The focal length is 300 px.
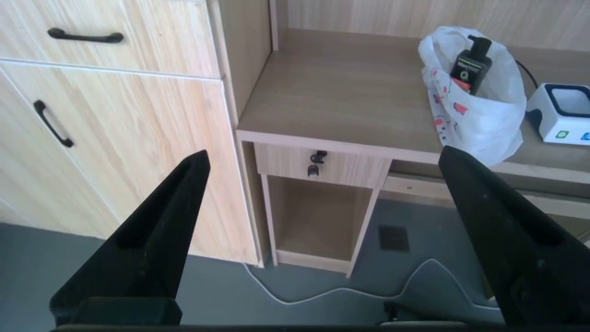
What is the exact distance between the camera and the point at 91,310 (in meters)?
0.065

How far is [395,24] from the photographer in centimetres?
74.8

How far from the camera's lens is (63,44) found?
0.468 meters

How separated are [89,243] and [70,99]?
0.719 metres

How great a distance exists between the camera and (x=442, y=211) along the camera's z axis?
44.29 inches

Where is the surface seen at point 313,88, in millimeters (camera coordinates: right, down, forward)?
(41, -177, 634)

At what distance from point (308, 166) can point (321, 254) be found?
0.442 meters

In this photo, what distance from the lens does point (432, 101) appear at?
1.903 ft

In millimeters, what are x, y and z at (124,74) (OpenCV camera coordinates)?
(-277, -161, 491)

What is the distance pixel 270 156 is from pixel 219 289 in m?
0.587

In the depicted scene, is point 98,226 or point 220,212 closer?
point 220,212

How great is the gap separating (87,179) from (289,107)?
0.543 m

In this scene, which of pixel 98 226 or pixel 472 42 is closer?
pixel 472 42

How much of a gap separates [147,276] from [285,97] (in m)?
0.563

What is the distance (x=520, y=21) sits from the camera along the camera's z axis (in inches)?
27.43

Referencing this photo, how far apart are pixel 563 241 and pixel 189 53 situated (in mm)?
475

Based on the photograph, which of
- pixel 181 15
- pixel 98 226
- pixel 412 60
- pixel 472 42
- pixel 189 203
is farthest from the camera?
pixel 98 226

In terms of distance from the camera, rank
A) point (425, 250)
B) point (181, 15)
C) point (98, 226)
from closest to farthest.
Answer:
point (181, 15) → point (98, 226) → point (425, 250)

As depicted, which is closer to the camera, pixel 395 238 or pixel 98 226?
pixel 98 226

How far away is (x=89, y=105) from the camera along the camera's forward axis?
0.553 meters

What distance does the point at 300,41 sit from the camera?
750mm

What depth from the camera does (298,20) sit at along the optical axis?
782 mm

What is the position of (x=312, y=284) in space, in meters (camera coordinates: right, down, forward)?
(0.058, 0.362, 0.978)
